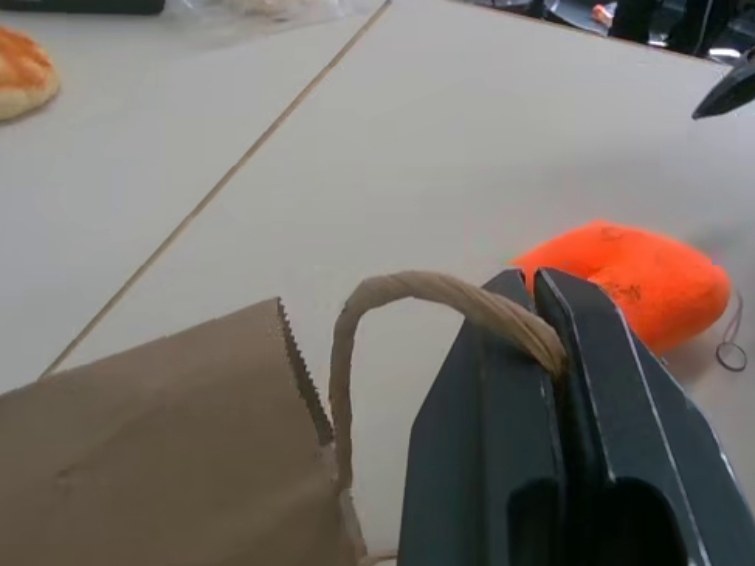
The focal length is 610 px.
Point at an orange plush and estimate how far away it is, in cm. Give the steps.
Pixel: (668, 290)
Edges: (555, 238), (713, 321)
Apparent span = √((713 − 555)² + (321 − 238)²) = 178 px
Real span ≈ 9.1 cm
Distance from the camera = focal length × real span ÷ apparent span = 610 × 9.1 ÷ 178 = 31.2 cm
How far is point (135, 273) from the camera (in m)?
0.32
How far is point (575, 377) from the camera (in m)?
0.07
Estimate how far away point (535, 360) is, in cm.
6.9
